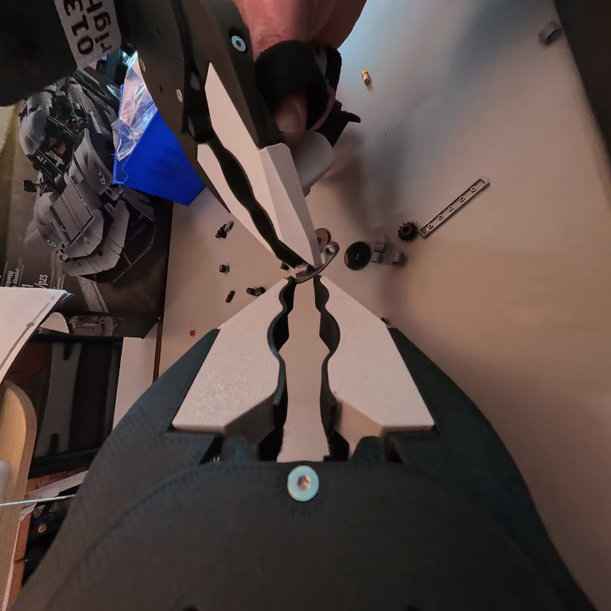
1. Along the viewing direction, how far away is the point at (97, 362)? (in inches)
Around 42.1 inches
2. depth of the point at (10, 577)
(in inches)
Around 39.7 inches
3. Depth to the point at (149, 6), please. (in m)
Around 0.115 meters
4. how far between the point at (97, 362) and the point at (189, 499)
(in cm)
Around 134.3 centimeters
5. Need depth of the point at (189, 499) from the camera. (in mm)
Around 47 millimeters
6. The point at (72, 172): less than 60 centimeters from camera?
Yes
